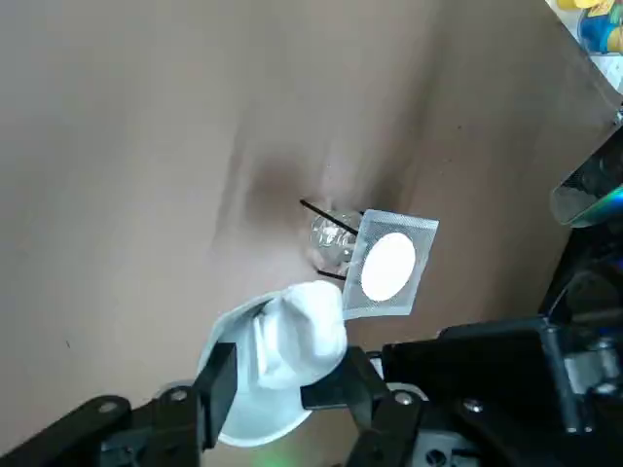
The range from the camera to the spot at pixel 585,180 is 22.5 cm.
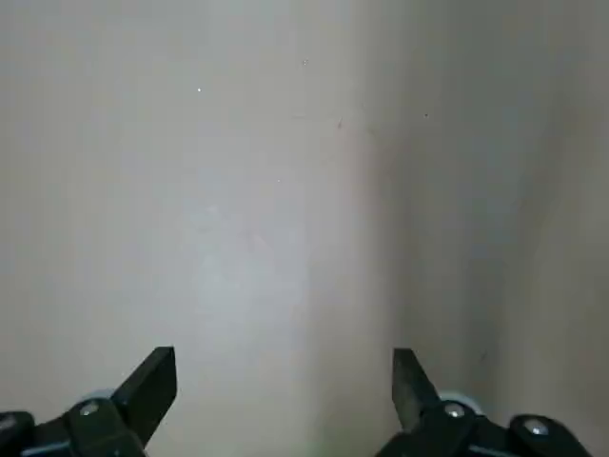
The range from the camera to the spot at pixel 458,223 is 56.0 cm.
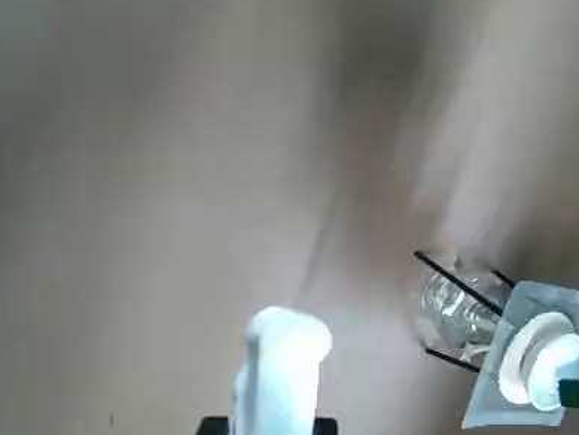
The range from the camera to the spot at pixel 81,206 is 40.3 cm.
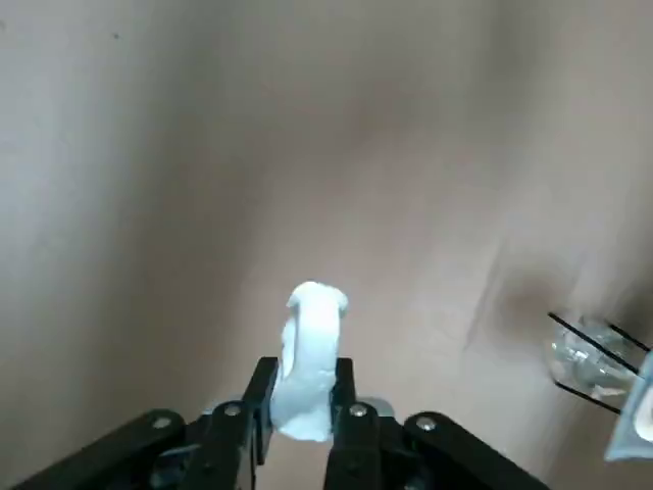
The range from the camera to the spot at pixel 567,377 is 51.0 cm.
